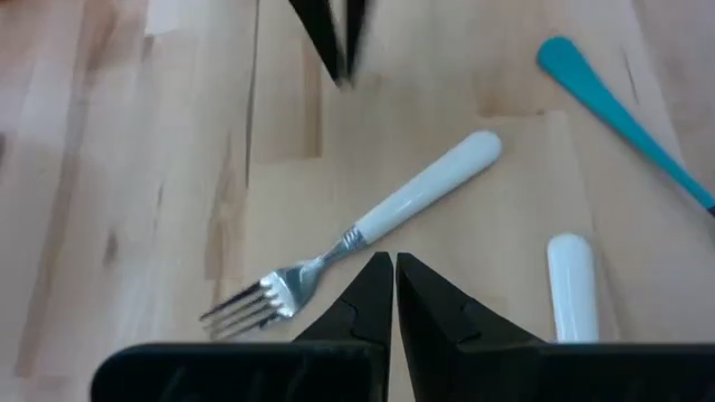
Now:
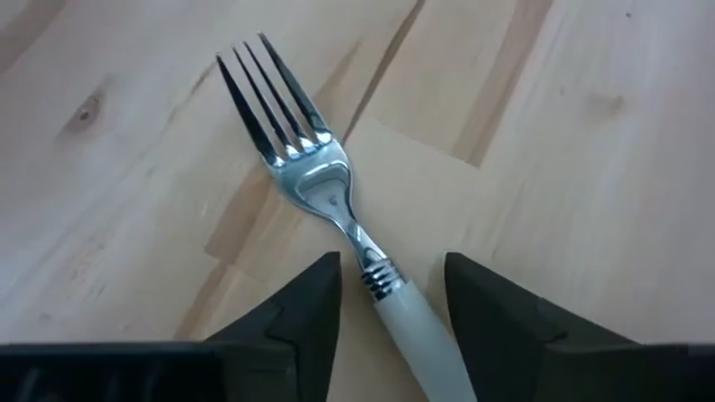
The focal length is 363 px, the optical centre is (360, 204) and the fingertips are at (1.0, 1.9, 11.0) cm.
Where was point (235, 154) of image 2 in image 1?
[195, 232]
